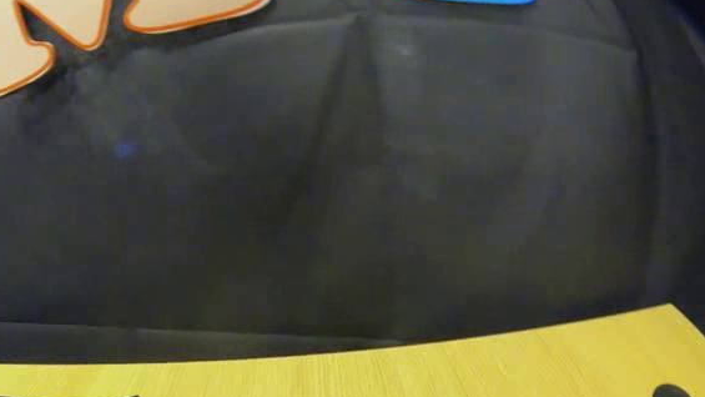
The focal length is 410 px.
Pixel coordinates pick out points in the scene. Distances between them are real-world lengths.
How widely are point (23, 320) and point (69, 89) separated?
350 millimetres

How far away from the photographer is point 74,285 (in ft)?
1.277

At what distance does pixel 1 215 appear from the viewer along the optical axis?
1.214 ft

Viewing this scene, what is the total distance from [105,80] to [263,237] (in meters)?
0.248

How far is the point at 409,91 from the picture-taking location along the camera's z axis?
1.242ft

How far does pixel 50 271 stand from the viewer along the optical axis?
384 mm

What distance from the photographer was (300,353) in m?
0.402

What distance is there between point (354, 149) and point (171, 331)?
29.8 cm

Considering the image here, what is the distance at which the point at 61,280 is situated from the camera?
15.23 inches

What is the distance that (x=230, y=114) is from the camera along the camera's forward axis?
1.228 feet

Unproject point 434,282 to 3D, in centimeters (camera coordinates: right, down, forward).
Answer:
(8.5, 8.8, 40.6)

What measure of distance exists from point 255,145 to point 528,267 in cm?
30.2

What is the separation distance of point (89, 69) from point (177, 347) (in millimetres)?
372

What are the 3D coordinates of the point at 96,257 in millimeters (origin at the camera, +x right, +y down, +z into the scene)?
(-278, 62, 386)

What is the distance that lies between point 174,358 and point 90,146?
293mm

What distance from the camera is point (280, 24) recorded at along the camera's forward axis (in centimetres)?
36.4

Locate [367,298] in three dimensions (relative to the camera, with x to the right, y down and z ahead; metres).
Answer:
(0.016, 0.111, 0.406)

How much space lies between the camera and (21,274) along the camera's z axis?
1.251 ft
